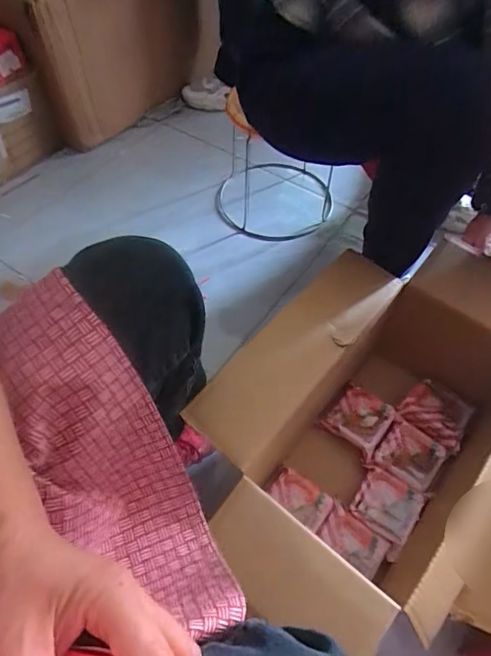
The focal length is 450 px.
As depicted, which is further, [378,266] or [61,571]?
[378,266]

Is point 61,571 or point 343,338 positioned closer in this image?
point 61,571

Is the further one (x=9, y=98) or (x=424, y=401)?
(x=9, y=98)

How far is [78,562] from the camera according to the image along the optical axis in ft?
0.731

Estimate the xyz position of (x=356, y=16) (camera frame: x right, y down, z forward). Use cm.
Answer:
(15.5, -43.5, 63.4)

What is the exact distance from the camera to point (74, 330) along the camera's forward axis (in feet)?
1.193

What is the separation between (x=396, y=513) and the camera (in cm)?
65.8

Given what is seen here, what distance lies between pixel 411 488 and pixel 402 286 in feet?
0.997

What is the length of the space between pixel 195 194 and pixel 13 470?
99.3 cm

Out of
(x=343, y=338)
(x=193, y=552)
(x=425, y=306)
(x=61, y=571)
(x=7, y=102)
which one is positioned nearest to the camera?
(x=61, y=571)

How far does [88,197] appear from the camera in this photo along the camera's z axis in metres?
1.207

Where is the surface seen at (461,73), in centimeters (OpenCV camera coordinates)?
(26.2, -30.7, 54.8)

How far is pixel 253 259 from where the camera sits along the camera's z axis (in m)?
1.034

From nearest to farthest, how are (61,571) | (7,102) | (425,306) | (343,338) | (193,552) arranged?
(61,571), (193,552), (343,338), (425,306), (7,102)

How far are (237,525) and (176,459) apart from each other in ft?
0.360

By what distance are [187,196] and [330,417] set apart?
677mm

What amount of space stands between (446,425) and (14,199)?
3.653 feet

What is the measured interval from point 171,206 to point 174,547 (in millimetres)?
870

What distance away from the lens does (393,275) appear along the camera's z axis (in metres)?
0.705

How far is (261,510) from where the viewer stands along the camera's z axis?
0.487m

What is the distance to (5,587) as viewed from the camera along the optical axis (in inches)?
8.18

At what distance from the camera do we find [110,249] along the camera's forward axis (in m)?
0.418

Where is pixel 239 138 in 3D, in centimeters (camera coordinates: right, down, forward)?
(-1.8, -53.5, 128.1)
